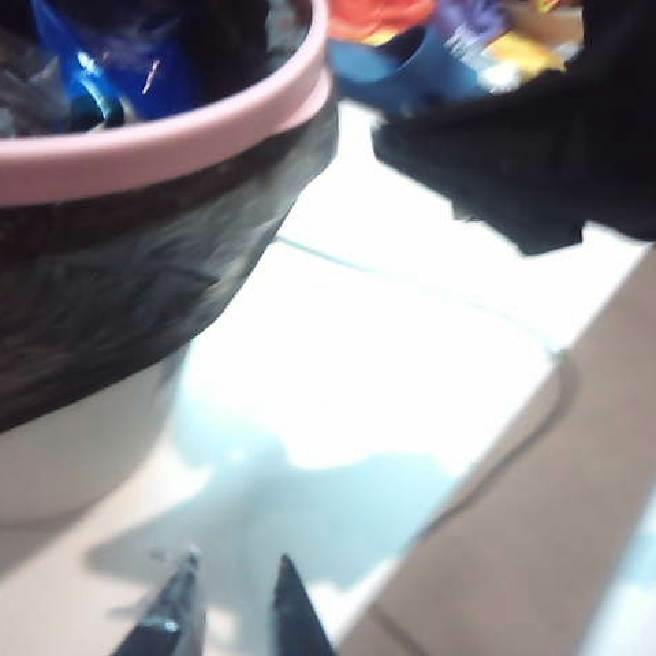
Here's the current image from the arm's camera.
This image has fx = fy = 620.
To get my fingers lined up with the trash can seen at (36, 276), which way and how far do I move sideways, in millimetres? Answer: 59 to the left
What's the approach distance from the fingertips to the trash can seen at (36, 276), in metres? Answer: 0.082
